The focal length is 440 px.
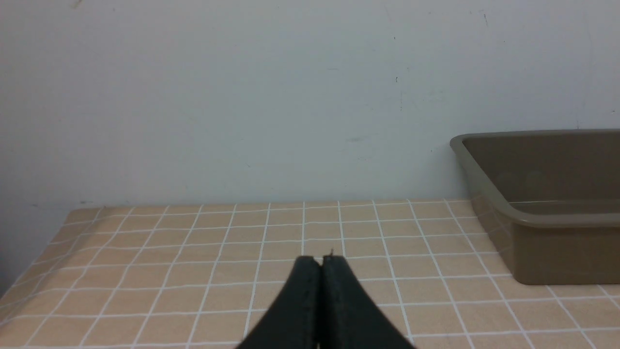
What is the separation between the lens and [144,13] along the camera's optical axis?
49.3 centimetres

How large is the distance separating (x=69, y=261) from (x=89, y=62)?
0.753 feet

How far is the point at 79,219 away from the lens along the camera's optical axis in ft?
1.842

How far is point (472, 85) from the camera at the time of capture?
1.742 feet

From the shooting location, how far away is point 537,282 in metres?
0.412

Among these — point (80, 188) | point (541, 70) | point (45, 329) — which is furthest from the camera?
point (80, 188)

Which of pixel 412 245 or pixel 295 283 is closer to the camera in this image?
pixel 295 283

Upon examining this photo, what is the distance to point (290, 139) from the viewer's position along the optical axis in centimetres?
55.8

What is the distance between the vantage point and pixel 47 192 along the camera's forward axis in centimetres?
58.3

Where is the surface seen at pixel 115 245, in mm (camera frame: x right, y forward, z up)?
(-225, 503, -74)

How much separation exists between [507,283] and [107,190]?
0.495 m

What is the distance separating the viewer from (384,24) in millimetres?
499

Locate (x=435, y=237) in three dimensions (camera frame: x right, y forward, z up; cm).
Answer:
(14.1, 49.9, -6.6)

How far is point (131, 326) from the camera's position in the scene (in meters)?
0.382

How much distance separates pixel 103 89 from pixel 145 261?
0.713 feet

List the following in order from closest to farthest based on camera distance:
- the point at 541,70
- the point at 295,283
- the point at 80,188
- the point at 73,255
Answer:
the point at 295,283
the point at 73,255
the point at 541,70
the point at 80,188

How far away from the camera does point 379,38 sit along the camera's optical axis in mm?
506

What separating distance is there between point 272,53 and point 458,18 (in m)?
0.215

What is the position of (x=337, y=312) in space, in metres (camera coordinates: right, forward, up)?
(0.005, 0.086, -0.026)

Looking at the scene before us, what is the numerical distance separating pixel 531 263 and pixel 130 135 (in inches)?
18.65

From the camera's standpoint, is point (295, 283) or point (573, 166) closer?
point (295, 283)

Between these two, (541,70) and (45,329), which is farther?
(541,70)

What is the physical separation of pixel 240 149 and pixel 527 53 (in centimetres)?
36.4
